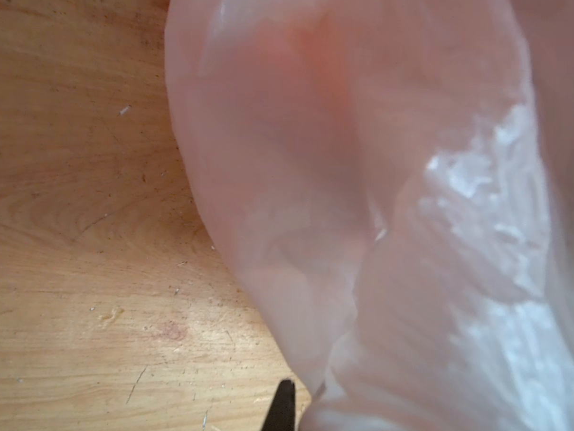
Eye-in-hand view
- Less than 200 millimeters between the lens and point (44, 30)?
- yep
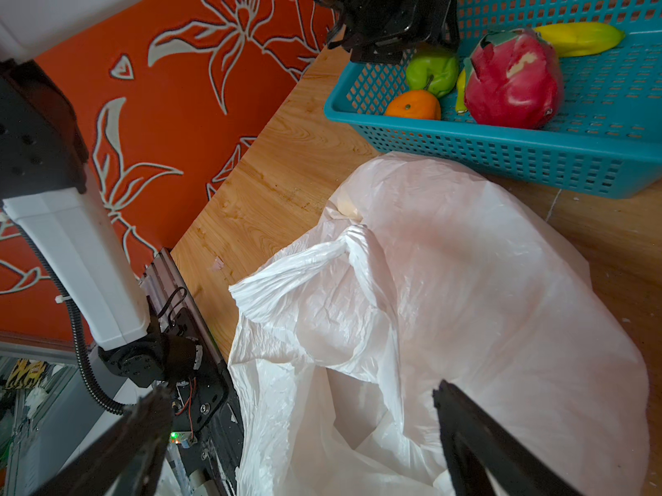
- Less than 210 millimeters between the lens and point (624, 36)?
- nope
